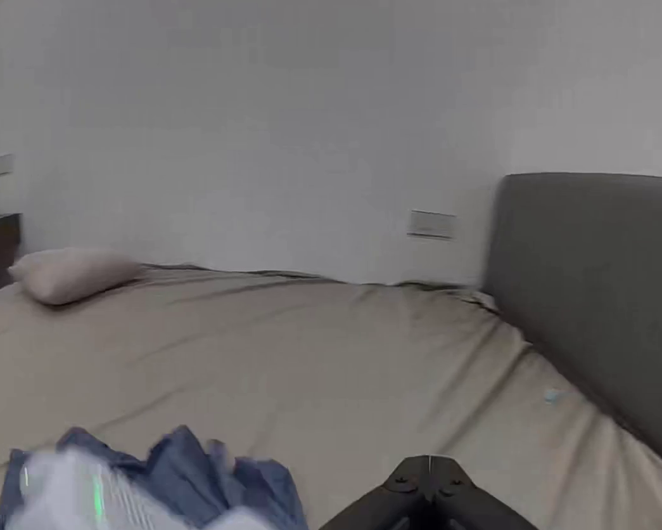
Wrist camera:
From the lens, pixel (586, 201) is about 0.717 metres away.
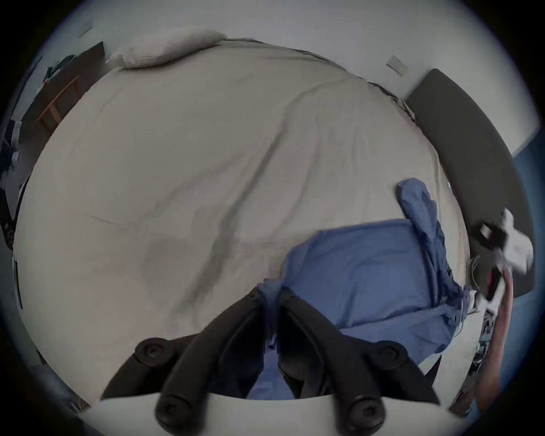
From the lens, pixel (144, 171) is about 0.183 metres away.
